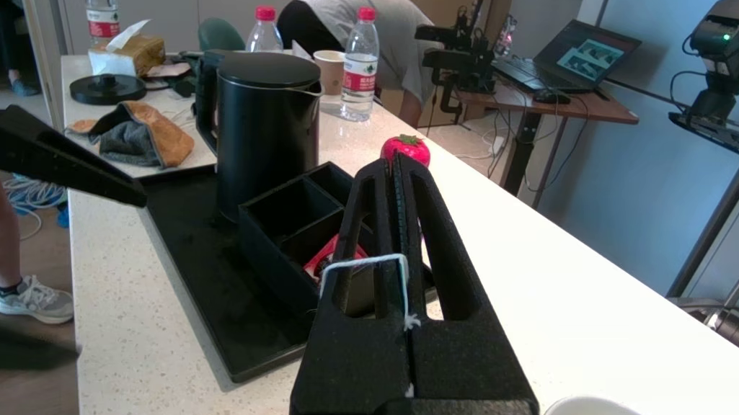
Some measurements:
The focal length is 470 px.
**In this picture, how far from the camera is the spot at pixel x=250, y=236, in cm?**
48.9 centimeters.

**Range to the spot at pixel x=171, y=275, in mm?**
482 millimeters.

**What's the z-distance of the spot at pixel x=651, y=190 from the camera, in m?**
1.545 meters.

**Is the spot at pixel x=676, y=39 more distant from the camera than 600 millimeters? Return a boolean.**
True

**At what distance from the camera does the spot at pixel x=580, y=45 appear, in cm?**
155.2 centimeters.

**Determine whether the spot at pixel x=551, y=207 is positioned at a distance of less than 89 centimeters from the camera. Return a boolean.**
False

